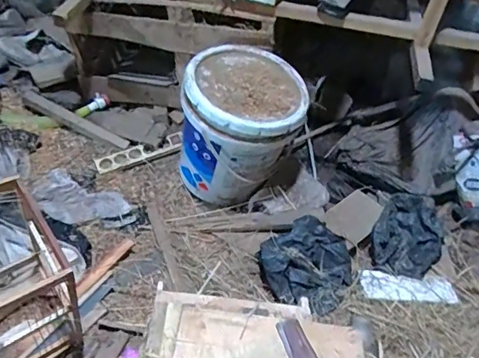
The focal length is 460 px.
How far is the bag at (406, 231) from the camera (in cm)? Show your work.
Edges: (406, 193), (406, 276)
Physical span ~ 21.6 cm
Apparent span = 276 - 193 = 83 px
Depth = focal length * physical span / apparent span = 460 * 21.6 / 83 = 119.7 cm
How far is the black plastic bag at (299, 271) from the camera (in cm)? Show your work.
Edges: (313, 216), (313, 312)
Physical span ~ 23.5 cm
Apparent span = 312 - 216 = 96 px
Depth = focal length * physical span / apparent span = 460 * 23.5 / 96 = 112.6 cm
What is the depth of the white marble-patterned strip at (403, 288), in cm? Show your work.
Edges: (360, 283), (454, 291)
Physical span ~ 23.1 cm
Apparent span = sqrt((454 - 360)**2 + (291 - 283)**2) = 94 px
Depth = focal length * physical span / apparent span = 460 * 23.1 / 94 = 113.0 cm
